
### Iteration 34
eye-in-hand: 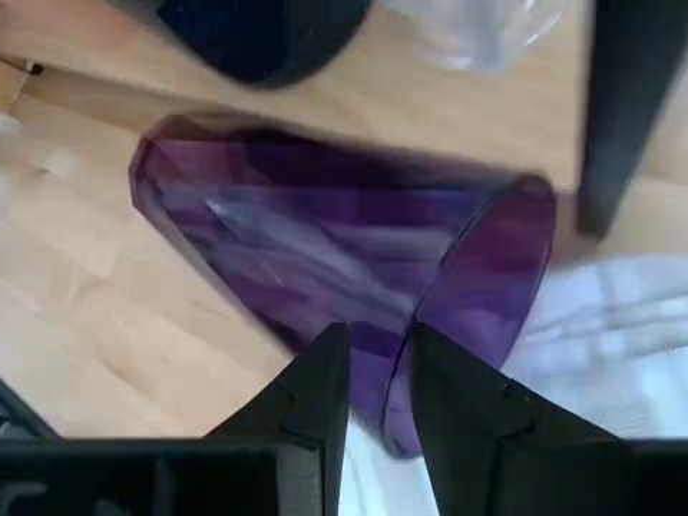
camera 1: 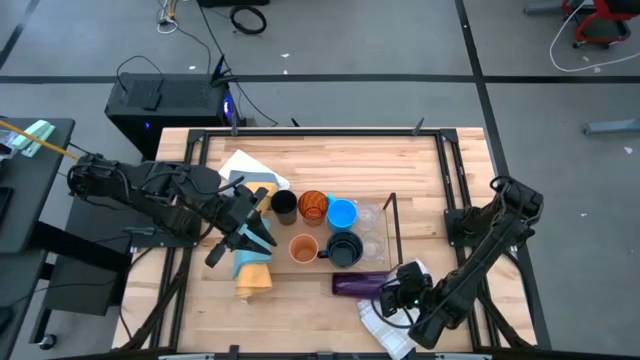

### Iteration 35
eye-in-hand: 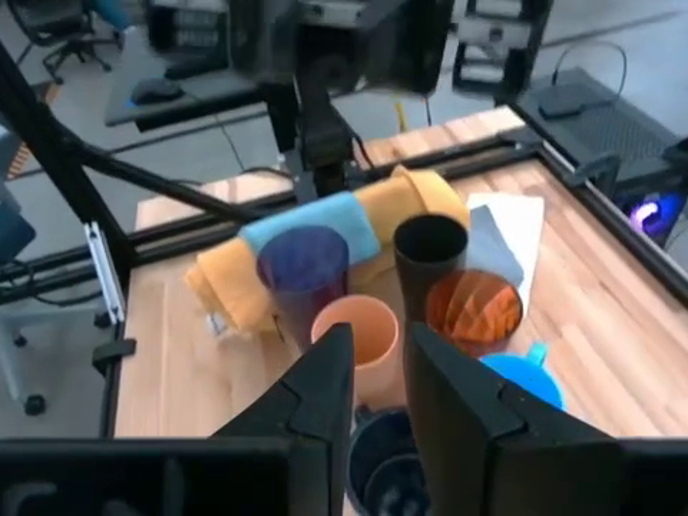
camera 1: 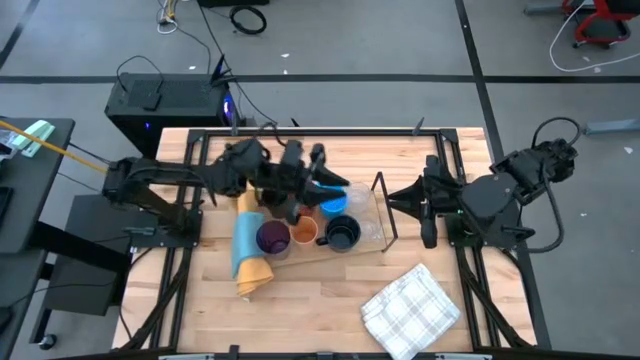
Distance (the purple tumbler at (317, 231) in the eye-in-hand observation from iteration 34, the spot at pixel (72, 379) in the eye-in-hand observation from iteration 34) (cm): 24.5
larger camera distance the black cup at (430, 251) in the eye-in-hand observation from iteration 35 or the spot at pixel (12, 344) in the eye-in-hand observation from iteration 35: spot at pixel (12, 344) in the eye-in-hand observation from iteration 35
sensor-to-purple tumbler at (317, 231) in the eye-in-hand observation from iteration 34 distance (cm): 13.7
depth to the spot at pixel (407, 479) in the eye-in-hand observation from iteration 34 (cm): 17.0
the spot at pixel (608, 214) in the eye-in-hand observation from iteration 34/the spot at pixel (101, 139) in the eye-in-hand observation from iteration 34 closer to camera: spot at pixel (608, 214) in the eye-in-hand observation from iteration 34
